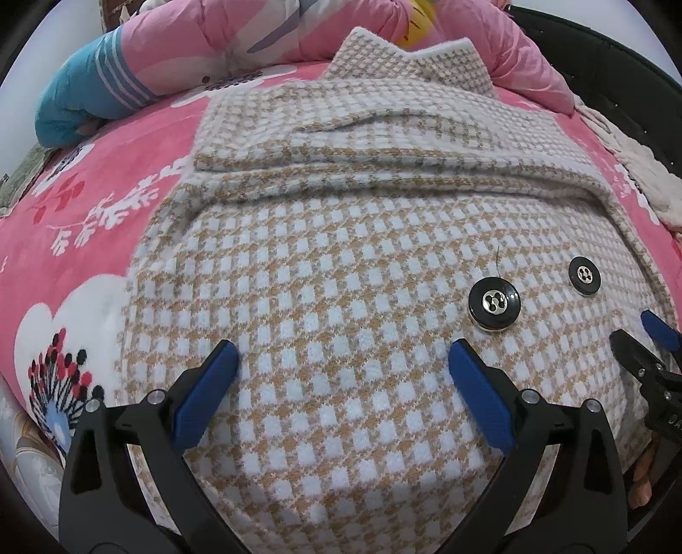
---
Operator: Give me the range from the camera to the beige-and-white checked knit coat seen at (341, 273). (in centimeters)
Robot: Approximately 11.9 cm
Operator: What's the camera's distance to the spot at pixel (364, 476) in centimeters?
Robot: Approximately 7.3 cm
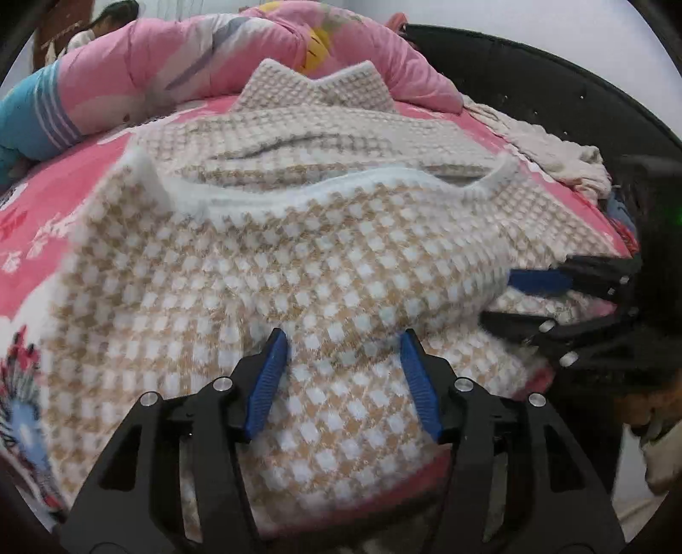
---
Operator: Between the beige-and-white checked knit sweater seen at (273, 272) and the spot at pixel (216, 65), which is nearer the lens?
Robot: The beige-and-white checked knit sweater seen at (273, 272)
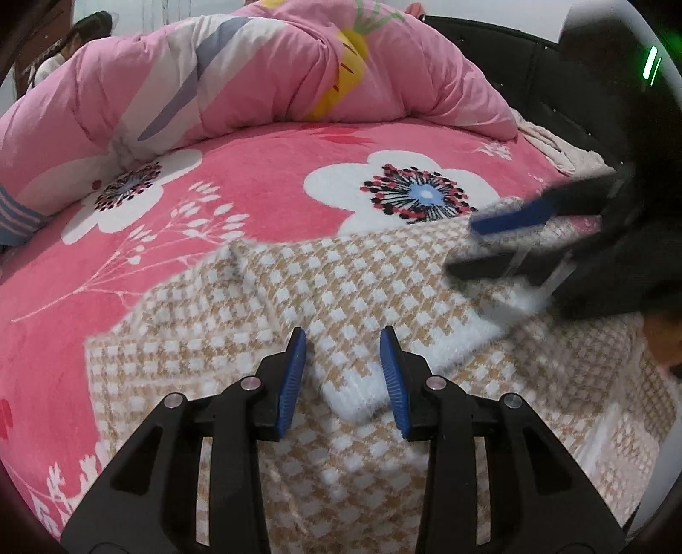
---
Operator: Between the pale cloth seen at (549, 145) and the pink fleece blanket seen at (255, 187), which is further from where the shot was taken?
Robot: The pale cloth
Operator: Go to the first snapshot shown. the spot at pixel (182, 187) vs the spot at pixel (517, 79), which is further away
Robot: The spot at pixel (517, 79)
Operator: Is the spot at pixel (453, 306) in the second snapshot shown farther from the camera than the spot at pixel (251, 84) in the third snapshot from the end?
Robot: No
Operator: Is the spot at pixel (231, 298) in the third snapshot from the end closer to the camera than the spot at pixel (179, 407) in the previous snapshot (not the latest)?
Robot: No
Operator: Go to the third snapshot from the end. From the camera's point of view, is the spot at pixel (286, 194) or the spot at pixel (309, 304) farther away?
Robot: The spot at pixel (286, 194)
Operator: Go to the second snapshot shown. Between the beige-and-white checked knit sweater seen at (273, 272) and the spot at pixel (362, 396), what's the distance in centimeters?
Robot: Approximately 7.2 cm
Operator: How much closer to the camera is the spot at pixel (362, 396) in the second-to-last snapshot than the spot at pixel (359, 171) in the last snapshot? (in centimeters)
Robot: 19.3 cm
